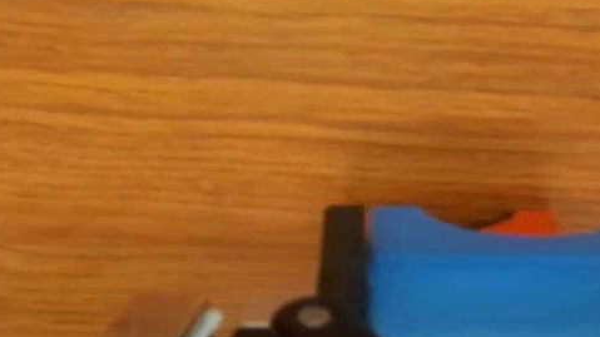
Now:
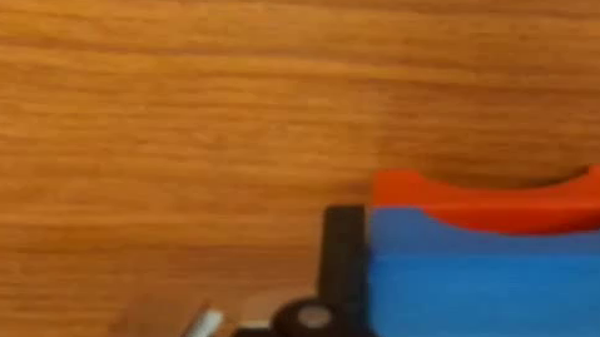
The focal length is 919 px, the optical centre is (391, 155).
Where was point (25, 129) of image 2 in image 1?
[61, 178]
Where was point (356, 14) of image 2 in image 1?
[325, 89]
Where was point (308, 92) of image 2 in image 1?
[287, 149]
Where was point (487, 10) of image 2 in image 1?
[429, 86]
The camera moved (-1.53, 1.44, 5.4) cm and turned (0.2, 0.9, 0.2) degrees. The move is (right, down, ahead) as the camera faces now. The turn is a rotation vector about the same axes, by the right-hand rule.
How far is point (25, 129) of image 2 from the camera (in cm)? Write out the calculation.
Match in image 1: (61, 178)
Lens distortion: small
Corrected for the turn = (61, 178) rotated by (-0.2, -0.9, -0.2) degrees = (45, 183)
Disparity in y = 183 - 129 = 54 px
Pixels from centre = 183 - 155 = 28 px
Depth = (focal length * move down - pixels from centre * move ahead) / disparity = (919 * 1.44 - 28 * 5.4) / 54 = (1323.36 - 151.2) / 54 = 1172.16 / 54 = 21.7 cm
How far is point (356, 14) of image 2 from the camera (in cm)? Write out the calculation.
Match in image 1: (325, 89)
Lens distortion: small
Corrected for the turn = (325, 89) rotated by (-0.2, -0.9, -0.2) degrees = (310, 92)
Disparity in y = 92 - 14 = 78 px
Pixels from centre = 92 - 155 = -63 px
Depth = (focal length * move down - pixels from centre * move ahead) / disparity = (919 * 1.44 - (-63) * 5.4) / 78 = (1323.36 - (-340.2)) / 78 = 1663.56 / 78 = 21.3 cm
